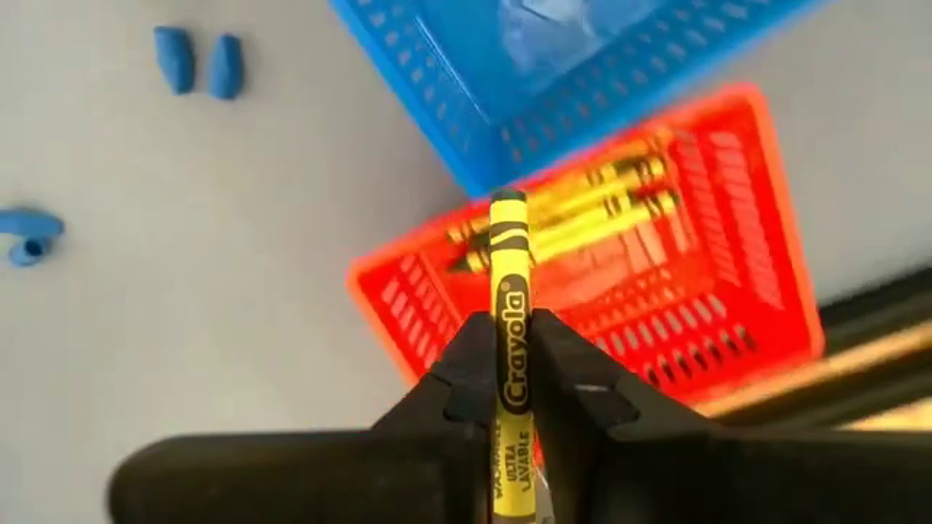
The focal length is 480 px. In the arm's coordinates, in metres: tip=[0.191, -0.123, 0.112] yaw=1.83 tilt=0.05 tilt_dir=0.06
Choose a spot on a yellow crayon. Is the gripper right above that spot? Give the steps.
Yellow crayon: at (507, 320)
Spot straight below the gripper: (489, 196)
Offset right in the image ≈ -0.002 m
Offset up in the image ≈ 0.010 m (measured in the arm's xy plane; from this camera angle, the point appears below the landing spot)
Image right, in the arm's axes = (cos(yaw), sin(yaw)) = (cos(1.83), sin(1.83)) = (-0.256, 0.967)
Image up, in the arm's axes = (-sin(yaw), cos(yaw)) = (-0.967, -0.256)
Move = offset right × image right + offset up × image up = -0.002 × (-0.256, 0.967) + 0.010 × (-0.967, -0.256) = (-0.009, -0.004) m
Target = tip + move = (0.191, -0.123) + (-0.009, -0.004) = (0.182, -0.127) m
Length of the move = √((-0.009)² + (-0.004)²) = 0.010 m
Lined up (within 0.02 m)? 0.010 < 0.02, so yes
